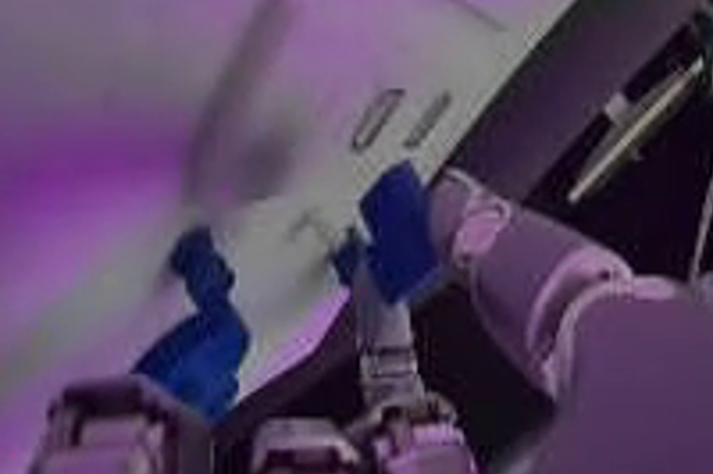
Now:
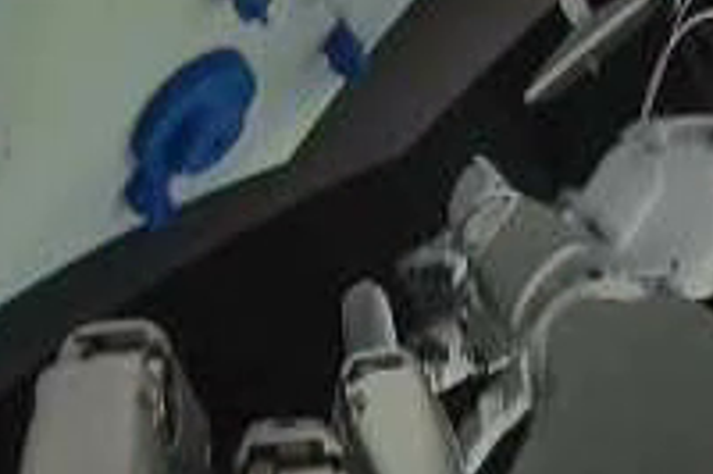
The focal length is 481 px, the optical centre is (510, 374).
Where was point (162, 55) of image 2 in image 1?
[123, 346]
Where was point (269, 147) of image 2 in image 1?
[289, 350]
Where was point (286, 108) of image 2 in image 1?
[301, 316]
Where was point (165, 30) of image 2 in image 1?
[118, 327]
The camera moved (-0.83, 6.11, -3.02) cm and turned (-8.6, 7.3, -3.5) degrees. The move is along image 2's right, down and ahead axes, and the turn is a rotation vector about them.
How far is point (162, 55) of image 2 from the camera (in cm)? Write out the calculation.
Match in image 1: (123, 346)
Lens distortion: too large to triangulate
Depth by eye ≈ 13.3 cm
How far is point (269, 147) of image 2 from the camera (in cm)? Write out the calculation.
Match in image 1: (289, 350)
Lens distortion: too large to triangulate
Depth by eye ≈ 29.3 cm
